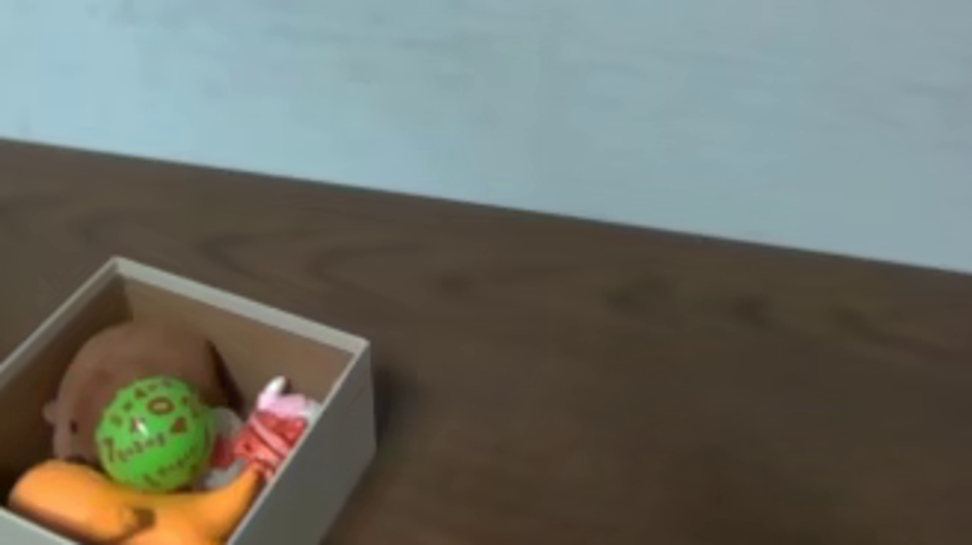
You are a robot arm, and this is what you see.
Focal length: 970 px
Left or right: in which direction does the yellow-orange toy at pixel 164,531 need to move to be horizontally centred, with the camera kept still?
right
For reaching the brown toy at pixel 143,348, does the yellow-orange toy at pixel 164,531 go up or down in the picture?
up
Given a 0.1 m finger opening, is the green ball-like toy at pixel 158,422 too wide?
No
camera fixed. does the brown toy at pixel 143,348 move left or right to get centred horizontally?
right
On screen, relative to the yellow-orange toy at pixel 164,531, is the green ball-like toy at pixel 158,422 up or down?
up
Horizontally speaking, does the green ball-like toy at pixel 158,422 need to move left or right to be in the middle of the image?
right
